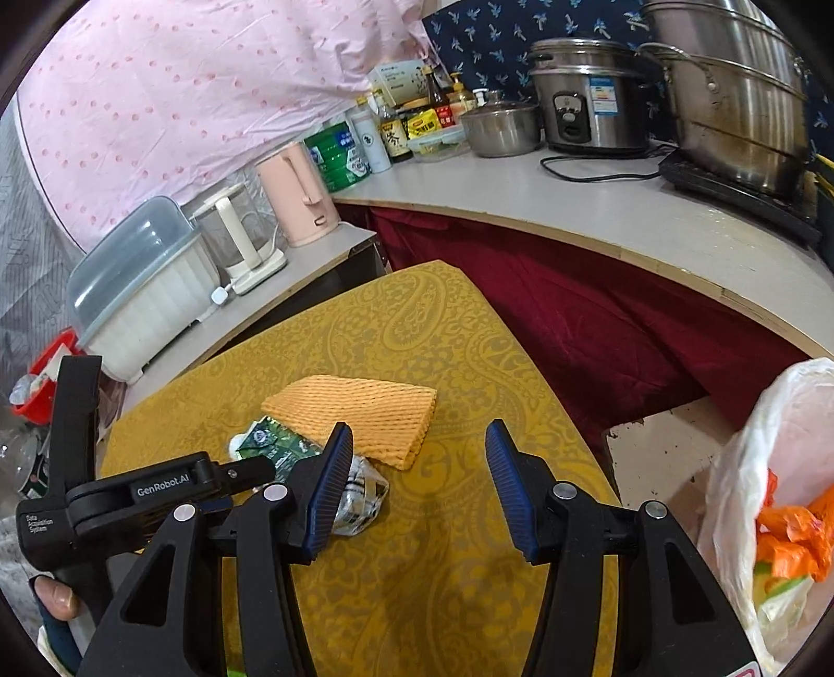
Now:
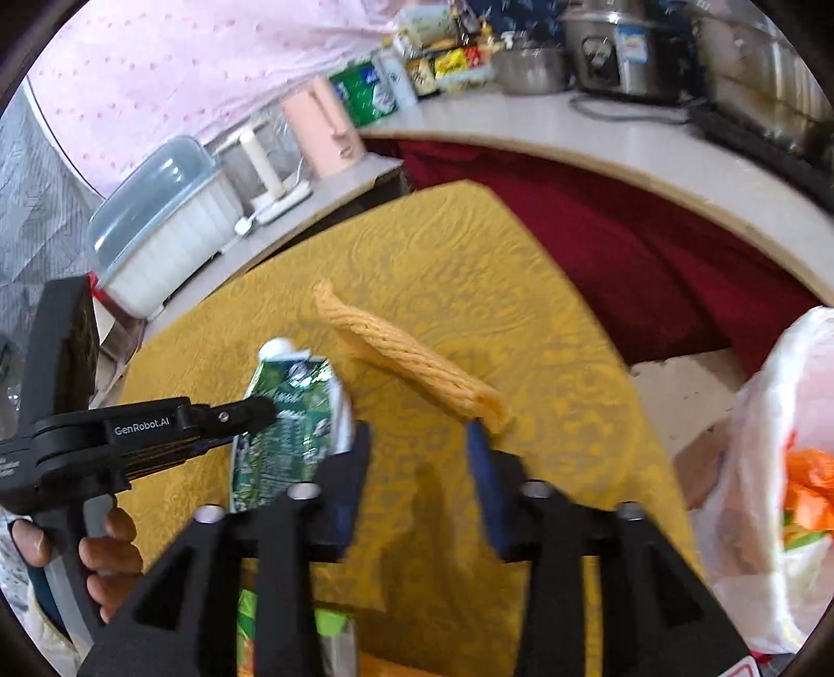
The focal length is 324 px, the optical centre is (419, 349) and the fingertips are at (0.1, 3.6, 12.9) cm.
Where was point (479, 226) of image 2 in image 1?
[451, 313]
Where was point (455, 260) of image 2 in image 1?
[429, 353]
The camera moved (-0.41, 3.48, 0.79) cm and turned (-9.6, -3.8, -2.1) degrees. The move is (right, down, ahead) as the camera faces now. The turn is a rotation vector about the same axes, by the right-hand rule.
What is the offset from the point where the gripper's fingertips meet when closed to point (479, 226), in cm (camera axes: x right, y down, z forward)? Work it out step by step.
Match in image 1: (451, 313)
Lens distortion: too large to triangulate
Depth by eye ≈ 29.3 cm
Right of the camera ≈ 5.8 cm
Down from the camera ≈ -11.9 cm
From the fingertips = (right, down, depth) - fingertips = (5.8, -11.9, 29.3) - (0.1, 3.6, 12.9) = (5.7, -15.5, 16.4) cm
Between the fingers? no
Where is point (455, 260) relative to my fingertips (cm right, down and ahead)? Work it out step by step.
Match in image 1: (429, 353)
Lens distortion: too large to triangulate
Depth by eye ≈ 27.3 cm
Right of the camera ≈ 3.2 cm
Down from the camera ≈ -7.8 cm
From the fingertips = (right, down, depth) - fingertips = (3.2, -7.8, 27.3) - (0.1, 3.6, 12.9) = (3.1, -11.4, 14.4) cm
Between the fingers? no
